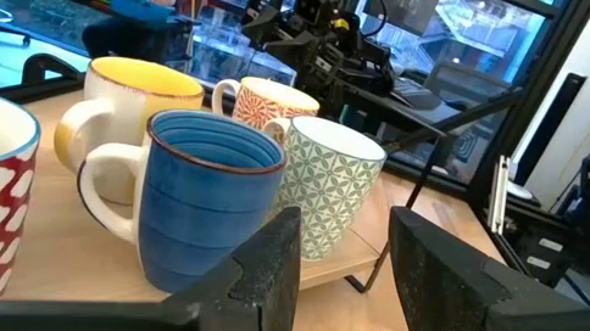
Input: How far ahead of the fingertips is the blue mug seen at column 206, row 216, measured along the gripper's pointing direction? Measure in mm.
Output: ~103 mm
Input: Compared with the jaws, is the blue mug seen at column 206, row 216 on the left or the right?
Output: Left
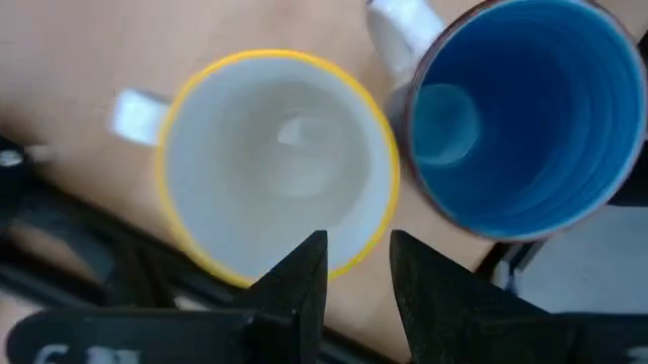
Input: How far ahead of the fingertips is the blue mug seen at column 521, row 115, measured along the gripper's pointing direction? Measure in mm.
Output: ~74 mm
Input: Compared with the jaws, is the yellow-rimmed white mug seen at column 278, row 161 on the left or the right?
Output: Left
